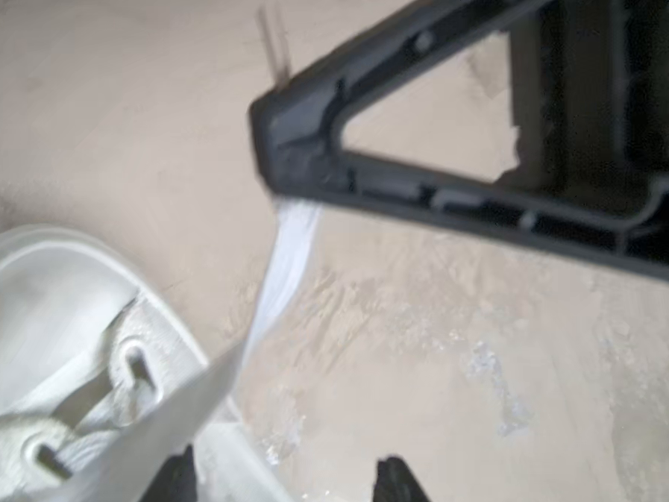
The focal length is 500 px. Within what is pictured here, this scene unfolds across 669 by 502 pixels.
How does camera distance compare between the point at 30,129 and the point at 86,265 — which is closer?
the point at 86,265

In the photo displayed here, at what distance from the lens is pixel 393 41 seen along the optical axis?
0.08 metres

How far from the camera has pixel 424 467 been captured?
0.30 meters

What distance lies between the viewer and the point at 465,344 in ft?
1.09

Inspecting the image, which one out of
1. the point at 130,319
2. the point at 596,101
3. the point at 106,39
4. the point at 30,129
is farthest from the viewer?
the point at 106,39

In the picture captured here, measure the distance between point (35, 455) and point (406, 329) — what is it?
20.6 cm

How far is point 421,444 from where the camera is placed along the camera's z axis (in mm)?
299

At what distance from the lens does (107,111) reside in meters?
0.24

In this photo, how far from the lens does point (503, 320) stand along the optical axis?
1.165 ft

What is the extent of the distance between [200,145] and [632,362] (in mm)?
359

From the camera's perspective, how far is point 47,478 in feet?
0.52

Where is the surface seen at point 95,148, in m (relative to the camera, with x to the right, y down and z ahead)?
(-0.119, -0.048, 0.235)

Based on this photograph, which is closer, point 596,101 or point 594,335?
point 596,101

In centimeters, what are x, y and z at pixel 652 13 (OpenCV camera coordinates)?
(5.1, -3.6, 8.3)

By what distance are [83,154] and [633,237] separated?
0.23 metres

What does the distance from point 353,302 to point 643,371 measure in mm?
264

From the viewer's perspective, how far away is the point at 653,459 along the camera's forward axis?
0.40 metres
